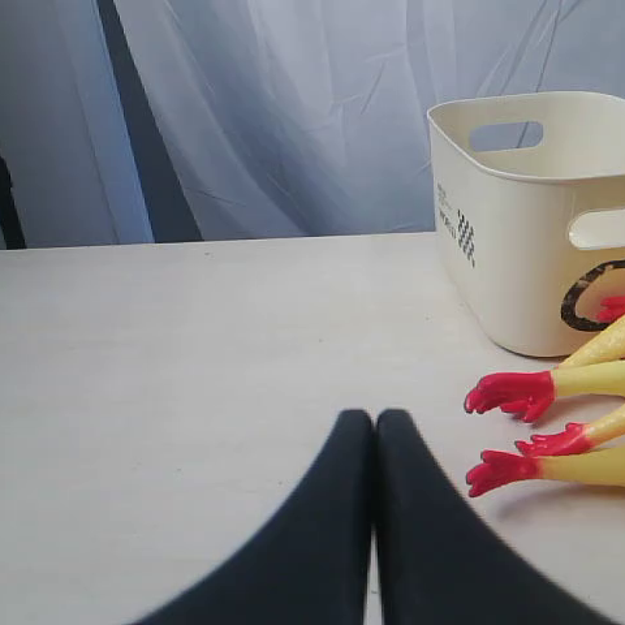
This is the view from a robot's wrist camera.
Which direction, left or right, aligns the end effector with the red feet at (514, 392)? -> right
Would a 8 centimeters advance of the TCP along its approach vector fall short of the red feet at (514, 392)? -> Yes.
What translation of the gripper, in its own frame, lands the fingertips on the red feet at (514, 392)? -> Right 7.1 centimeters, down 9.2 centimeters and forward 18.0 centimeters.
